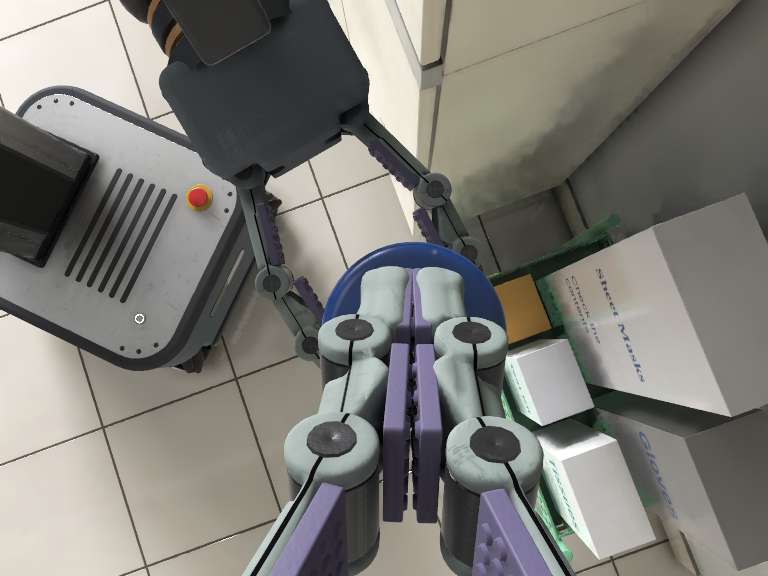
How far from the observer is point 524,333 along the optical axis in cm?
80.9

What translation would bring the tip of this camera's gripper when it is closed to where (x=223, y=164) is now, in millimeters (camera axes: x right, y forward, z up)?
(-72, 103, 63)

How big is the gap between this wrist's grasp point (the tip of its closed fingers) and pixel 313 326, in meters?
0.13

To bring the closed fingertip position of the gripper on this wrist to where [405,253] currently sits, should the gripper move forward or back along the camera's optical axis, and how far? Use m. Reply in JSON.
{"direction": "forward", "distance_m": 0.035}

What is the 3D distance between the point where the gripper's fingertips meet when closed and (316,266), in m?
1.14

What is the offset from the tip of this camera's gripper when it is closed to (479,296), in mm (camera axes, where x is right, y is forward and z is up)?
(21, 33, 10)

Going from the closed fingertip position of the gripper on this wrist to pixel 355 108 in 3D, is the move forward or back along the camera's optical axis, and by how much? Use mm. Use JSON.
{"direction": "forward", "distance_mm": 116}

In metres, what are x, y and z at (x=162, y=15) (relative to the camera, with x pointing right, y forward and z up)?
(-0.089, 0.239, 0.110)

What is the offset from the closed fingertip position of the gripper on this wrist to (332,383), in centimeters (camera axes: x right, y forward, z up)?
(-1.7, -2.2, -0.6)

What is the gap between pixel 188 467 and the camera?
1.24 metres

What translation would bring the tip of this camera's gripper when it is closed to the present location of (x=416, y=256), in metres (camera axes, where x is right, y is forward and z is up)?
(0.003, 0.035, 0.022)

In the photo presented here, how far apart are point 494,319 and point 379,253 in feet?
0.13

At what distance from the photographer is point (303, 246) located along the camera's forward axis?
1273mm

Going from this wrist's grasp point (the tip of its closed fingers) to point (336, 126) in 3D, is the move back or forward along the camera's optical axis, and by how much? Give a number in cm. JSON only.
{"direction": "forward", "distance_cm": 11.0}

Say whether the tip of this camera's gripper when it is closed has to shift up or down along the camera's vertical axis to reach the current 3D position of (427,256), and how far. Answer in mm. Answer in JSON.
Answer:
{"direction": "up", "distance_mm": 22}

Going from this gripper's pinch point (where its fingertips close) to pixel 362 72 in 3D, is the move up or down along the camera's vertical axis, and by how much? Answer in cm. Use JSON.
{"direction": "up", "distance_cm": 10.1}

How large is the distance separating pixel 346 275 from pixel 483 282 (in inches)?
1.58

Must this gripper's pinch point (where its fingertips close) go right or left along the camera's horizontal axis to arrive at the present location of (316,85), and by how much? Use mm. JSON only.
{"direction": "left", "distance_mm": 34}

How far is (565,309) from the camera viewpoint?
80.4 cm
